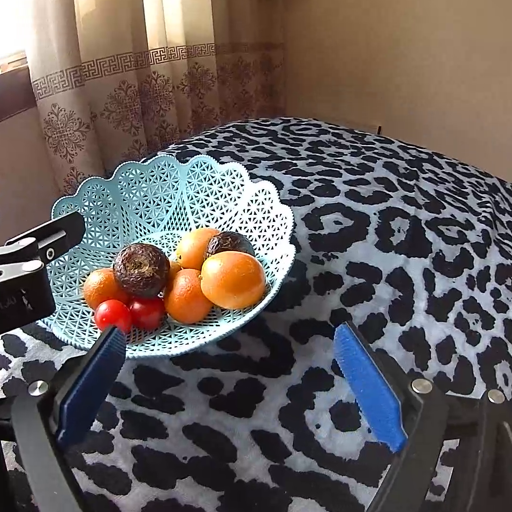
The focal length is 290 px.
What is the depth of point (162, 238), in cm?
28.5
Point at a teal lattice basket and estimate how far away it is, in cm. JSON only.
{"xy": [151, 201], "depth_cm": 29.9}
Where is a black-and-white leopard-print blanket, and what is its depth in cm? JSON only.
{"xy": [458, 272], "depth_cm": 22.4}
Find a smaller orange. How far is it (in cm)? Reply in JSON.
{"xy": [185, 302], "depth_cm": 19.6}
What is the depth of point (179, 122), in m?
0.91
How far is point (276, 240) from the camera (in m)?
0.23
